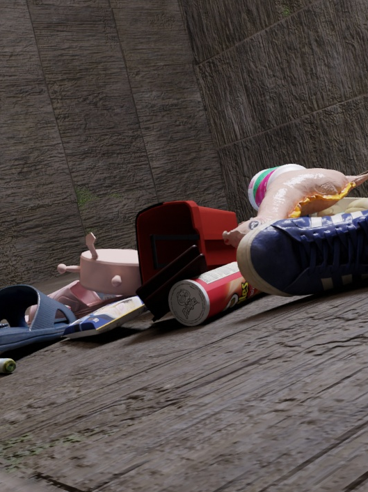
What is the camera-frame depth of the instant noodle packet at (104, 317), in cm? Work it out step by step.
Opposite edges: (65, 337), (142, 301)
True size across the view ≈ 10.7 cm
Size in pixels = √((142 − 65)² + (337 − 301)²) = 85 px
Focal length ≈ 640 px
Depth = focal length × true size / size in pixels = 640 × 10.7 / 85 = 80.6 cm
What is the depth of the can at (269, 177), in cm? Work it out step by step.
Opposite edges: (252, 207), (300, 165)
True size across the view ≈ 11.5 cm
Size in pixels = √((300 − 252)² + (207 − 165)²) = 64 px
Depth = focal length × true size / size in pixels = 640 × 11.5 / 64 = 115.0 cm
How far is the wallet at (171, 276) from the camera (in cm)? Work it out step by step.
Opposite edges: (146, 306), (204, 256)
True size across the view ≈ 9.1 cm
Size in pixels = √((204 − 146)² + (306 − 256)²) = 77 px
Depth = focal length × true size / size in pixels = 640 × 9.1 / 77 = 75.6 cm
